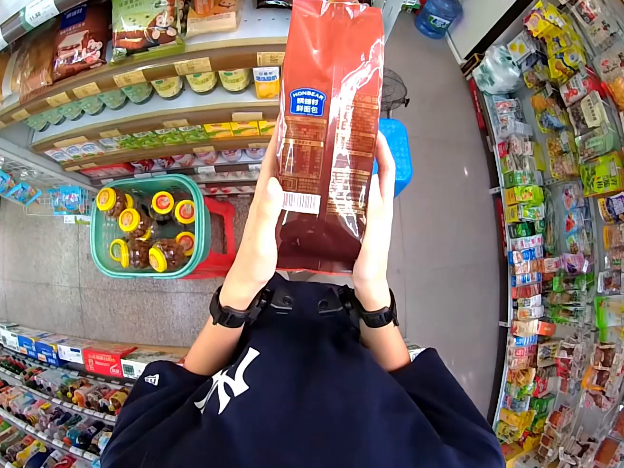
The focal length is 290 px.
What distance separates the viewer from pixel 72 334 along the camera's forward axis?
133.1 centimetres

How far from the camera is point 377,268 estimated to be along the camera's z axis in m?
0.281

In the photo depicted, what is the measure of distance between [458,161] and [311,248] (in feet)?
5.812

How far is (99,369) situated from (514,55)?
3049 millimetres

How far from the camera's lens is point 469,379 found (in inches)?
63.13

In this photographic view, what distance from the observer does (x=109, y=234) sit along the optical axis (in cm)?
85.5

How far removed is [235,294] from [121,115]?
1.763ft

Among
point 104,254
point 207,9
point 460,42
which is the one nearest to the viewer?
point 207,9

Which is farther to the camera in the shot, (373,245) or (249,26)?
(249,26)

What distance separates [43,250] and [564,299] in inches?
130.27

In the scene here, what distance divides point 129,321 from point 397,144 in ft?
5.453

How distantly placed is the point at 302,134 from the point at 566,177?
176.6 centimetres

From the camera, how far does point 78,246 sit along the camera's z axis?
1406 millimetres

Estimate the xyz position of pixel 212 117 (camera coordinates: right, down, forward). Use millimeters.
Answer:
(-216, -254, 578)

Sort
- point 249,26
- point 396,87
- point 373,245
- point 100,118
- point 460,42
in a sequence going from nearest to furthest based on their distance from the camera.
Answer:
point 373,245, point 249,26, point 100,118, point 396,87, point 460,42

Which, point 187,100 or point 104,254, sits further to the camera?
point 104,254

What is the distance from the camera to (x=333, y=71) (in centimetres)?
20.0

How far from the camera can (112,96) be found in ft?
1.582

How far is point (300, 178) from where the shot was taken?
233 millimetres

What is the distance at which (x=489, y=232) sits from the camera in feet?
5.473

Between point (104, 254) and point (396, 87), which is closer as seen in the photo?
point (104, 254)

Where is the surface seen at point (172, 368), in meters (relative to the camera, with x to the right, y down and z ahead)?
(-0.200, 0.196, 0.355)

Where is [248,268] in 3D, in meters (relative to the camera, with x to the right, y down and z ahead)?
(-0.058, 0.033, 0.266)
